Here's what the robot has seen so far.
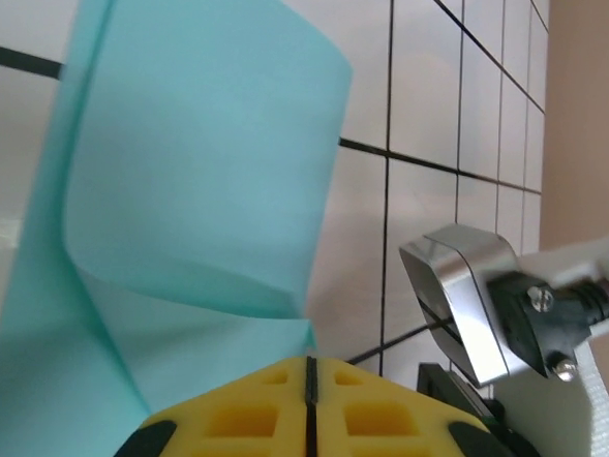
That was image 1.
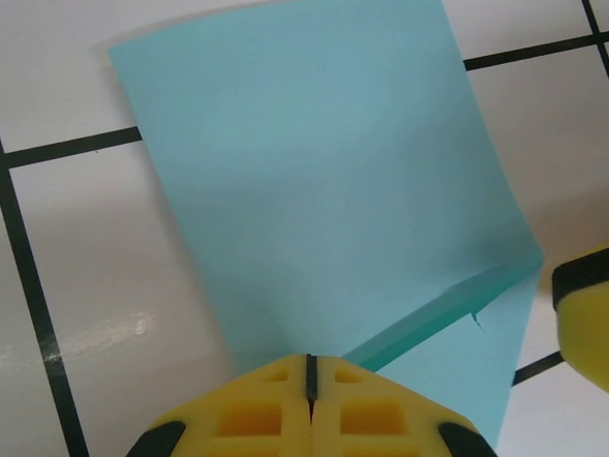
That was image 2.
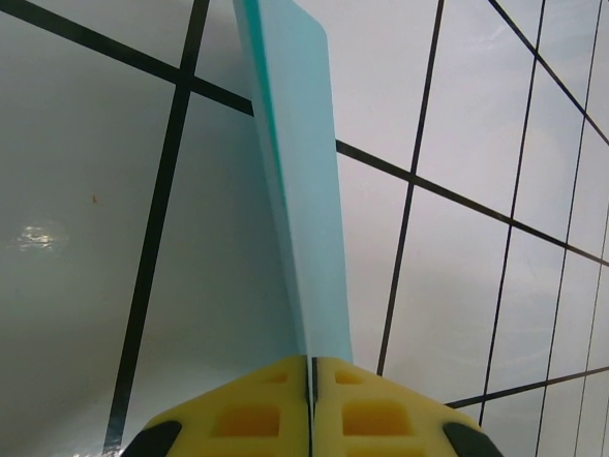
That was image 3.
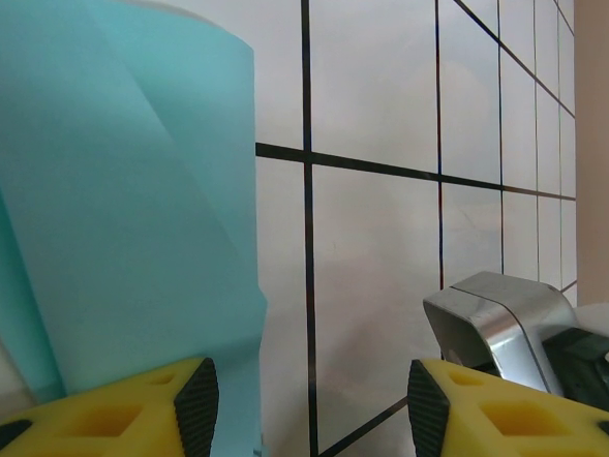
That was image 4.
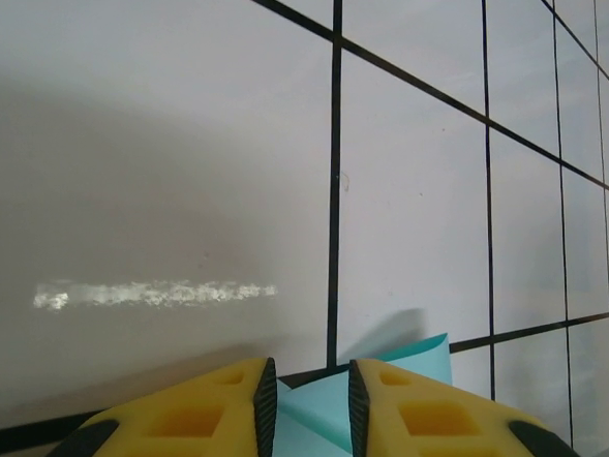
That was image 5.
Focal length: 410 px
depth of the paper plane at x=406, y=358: 5 inches.
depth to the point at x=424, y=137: 6 inches.
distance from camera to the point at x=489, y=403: 3 inches.
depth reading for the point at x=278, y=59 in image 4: 5 inches.
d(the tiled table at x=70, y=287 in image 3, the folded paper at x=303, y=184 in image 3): 3 inches.
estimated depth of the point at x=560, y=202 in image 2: 5 inches.
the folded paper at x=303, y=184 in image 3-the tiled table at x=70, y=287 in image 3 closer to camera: The tiled table.
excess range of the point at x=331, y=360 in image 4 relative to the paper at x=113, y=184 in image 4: 2 inches.
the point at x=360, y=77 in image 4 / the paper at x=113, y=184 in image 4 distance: 4 inches.
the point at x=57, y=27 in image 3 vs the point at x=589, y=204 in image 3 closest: The point at x=57, y=27 in image 3.
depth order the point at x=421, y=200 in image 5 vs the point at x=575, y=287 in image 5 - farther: The point at x=575, y=287 in image 5.
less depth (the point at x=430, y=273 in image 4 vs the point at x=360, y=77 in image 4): The point at x=360, y=77 in image 4.
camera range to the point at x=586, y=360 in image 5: 10 inches.
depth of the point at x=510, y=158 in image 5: 8 inches.
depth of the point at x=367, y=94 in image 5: 5 inches.
